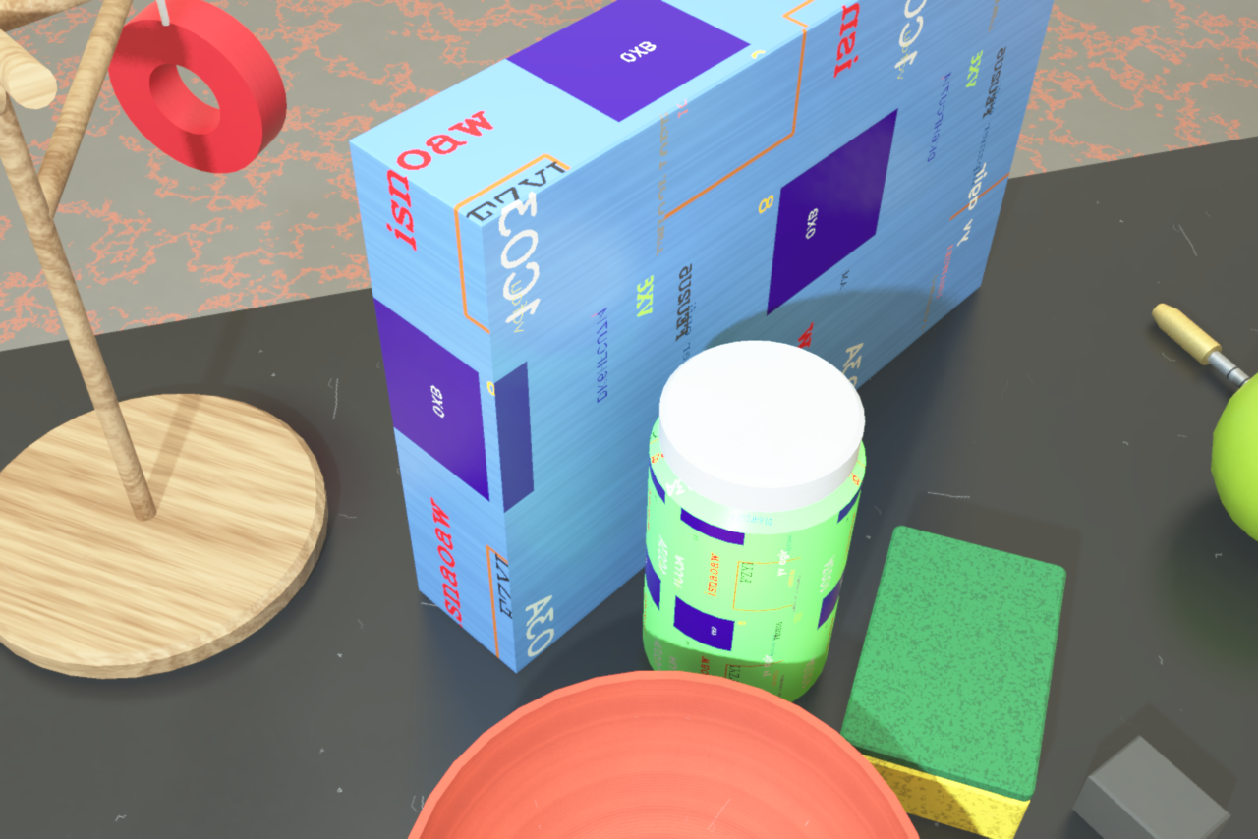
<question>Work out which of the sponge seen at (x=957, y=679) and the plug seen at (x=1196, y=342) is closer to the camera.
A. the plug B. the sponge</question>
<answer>B. the sponge</answer>
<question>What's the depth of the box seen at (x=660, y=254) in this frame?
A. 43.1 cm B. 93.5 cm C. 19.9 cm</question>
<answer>A. 43.1 cm</answer>
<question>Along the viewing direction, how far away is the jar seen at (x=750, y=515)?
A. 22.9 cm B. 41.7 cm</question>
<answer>B. 41.7 cm</answer>
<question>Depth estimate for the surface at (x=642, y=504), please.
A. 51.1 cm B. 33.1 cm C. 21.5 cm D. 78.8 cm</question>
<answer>A. 51.1 cm</answer>
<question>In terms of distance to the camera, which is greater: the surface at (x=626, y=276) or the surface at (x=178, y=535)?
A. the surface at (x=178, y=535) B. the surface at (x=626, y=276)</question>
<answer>A. the surface at (x=178, y=535)</answer>
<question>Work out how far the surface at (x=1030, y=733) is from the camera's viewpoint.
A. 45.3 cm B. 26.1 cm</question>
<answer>A. 45.3 cm</answer>
